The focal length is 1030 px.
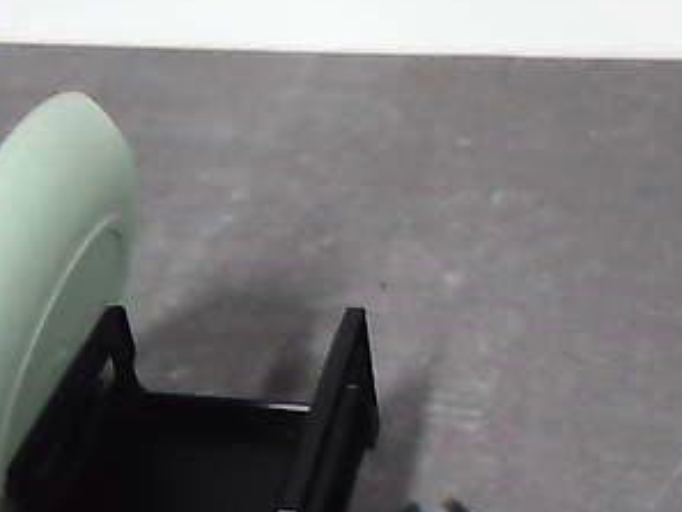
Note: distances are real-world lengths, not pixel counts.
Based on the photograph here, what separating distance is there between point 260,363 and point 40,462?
0.507 ft

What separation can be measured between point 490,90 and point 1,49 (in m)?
0.400

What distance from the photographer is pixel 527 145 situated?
683mm

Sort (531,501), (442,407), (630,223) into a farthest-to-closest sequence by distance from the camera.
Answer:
(630,223), (442,407), (531,501)

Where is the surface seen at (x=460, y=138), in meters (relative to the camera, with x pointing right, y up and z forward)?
(0.081, 0.079, 0.700)

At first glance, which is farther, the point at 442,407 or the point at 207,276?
the point at 207,276

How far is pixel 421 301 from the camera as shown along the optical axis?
567mm

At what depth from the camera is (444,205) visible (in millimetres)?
639

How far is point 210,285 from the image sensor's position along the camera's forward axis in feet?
1.966

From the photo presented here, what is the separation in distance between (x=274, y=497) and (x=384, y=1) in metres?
0.458

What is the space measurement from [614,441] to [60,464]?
246mm

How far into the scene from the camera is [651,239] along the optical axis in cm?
58.9

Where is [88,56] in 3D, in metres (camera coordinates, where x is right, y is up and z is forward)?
(-0.196, 0.155, 0.848)

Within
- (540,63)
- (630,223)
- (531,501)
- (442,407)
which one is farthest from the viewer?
(540,63)

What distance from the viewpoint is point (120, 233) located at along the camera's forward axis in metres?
0.428

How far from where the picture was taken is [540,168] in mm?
661

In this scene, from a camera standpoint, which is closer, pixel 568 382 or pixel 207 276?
pixel 568 382

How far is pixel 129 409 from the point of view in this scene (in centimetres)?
49.7

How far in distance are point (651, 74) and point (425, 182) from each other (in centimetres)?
20.9

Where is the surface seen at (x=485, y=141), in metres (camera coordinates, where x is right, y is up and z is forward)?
(0.097, 0.077, 0.694)

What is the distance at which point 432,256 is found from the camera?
1.966 feet

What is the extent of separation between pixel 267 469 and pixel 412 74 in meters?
0.397

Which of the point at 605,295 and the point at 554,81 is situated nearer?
the point at 605,295
